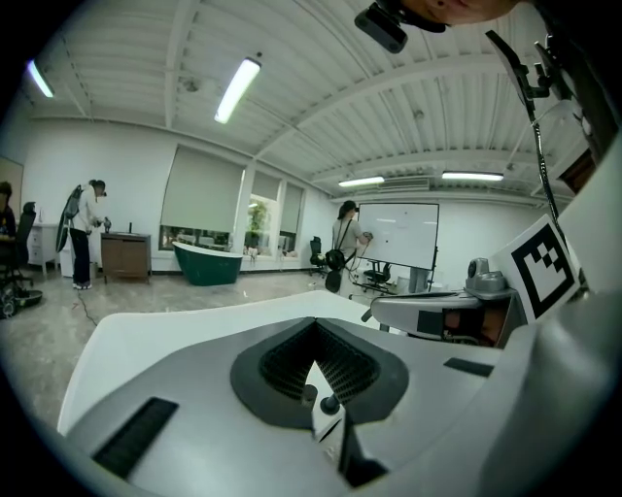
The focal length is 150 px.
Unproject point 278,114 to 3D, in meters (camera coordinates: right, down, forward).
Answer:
(-0.547, -2.053, 1.786)

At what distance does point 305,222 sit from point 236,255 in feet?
7.712

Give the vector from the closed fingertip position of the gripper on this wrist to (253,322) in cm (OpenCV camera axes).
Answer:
(-35.9, 39.4, 64.8)

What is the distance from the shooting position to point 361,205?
7.577ft

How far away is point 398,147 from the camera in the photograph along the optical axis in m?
2.126

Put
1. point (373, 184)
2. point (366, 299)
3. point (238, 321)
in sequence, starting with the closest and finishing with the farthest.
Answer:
1. point (238, 321)
2. point (366, 299)
3. point (373, 184)

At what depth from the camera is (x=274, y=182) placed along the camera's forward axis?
3584mm

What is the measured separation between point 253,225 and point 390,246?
298.6cm

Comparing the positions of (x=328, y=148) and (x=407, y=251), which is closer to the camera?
(x=407, y=251)

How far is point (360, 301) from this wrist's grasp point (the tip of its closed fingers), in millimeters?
2830

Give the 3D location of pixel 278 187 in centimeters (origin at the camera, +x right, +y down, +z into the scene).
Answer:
(-93.5, -154.6, 368.4)

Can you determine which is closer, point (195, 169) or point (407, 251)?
point (407, 251)

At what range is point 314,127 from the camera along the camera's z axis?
2.065 m

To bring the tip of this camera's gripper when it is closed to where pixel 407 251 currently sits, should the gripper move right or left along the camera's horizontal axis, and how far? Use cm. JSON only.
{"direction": "right", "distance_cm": 130.8}

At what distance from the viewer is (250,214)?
3292 millimetres

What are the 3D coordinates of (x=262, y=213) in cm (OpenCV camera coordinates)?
(-127.2, -82.5, 351.5)

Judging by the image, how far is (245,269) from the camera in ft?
10.554

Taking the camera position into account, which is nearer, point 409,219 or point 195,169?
point 409,219

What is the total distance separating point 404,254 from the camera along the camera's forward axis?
74.00 inches

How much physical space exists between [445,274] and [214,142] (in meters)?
5.774

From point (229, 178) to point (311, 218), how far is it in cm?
255.2

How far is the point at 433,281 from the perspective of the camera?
286.6 cm

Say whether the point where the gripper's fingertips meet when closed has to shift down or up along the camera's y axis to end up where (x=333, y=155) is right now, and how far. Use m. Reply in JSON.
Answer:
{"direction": "up", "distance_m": 1.875}

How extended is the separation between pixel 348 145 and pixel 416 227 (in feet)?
6.382

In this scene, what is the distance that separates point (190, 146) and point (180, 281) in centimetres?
258.5

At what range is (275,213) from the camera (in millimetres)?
3718

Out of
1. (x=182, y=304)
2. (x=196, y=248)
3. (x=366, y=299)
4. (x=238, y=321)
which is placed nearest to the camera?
(x=238, y=321)
